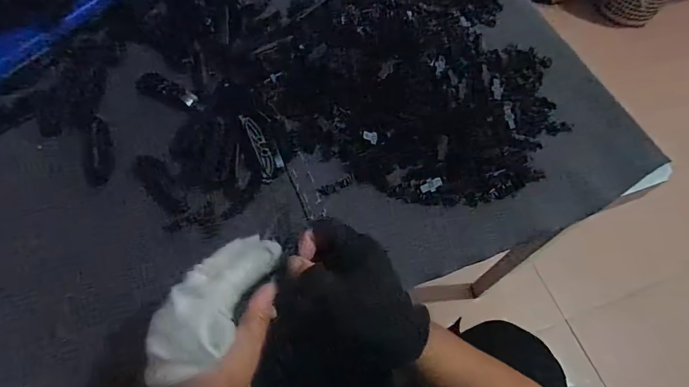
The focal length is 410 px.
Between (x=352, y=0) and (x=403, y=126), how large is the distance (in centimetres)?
20.9

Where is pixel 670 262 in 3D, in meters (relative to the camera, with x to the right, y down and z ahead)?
(0.509, 0.109, 0.644)

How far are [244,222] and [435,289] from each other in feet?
1.77

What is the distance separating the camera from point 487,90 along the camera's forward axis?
0.46 m

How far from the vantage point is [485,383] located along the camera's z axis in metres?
0.33

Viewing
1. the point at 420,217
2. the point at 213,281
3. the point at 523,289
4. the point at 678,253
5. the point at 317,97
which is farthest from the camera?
the point at 523,289

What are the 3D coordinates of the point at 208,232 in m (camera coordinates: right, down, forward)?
(-0.134, 0.039, 0.408)

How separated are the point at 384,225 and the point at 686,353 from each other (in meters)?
0.66

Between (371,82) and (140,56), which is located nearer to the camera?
(371,82)

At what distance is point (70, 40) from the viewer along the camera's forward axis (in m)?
0.49

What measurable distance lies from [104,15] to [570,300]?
0.96 meters

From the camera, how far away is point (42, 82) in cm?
46.9

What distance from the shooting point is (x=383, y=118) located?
445 millimetres

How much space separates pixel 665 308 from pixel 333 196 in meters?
0.65

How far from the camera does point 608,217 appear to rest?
2.402 feet

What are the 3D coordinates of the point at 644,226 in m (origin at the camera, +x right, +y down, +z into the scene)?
(0.489, 0.053, 0.672)

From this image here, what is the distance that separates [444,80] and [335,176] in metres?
0.16

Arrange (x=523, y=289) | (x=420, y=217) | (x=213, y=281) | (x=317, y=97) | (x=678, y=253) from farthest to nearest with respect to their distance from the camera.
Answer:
(x=523, y=289), (x=678, y=253), (x=317, y=97), (x=420, y=217), (x=213, y=281)

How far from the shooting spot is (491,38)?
55.1 centimetres

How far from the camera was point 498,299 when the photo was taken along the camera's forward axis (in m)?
1.01

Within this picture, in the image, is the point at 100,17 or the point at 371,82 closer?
the point at 371,82

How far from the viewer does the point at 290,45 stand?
1.624 feet

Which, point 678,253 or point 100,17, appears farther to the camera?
point 678,253
